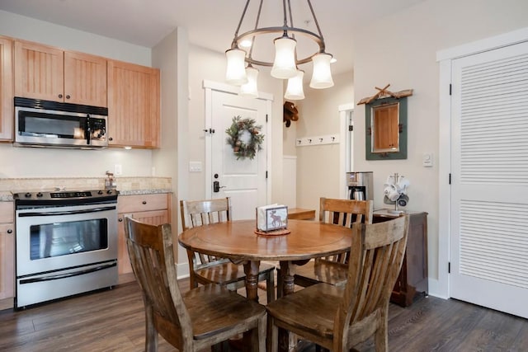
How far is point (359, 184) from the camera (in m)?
3.09
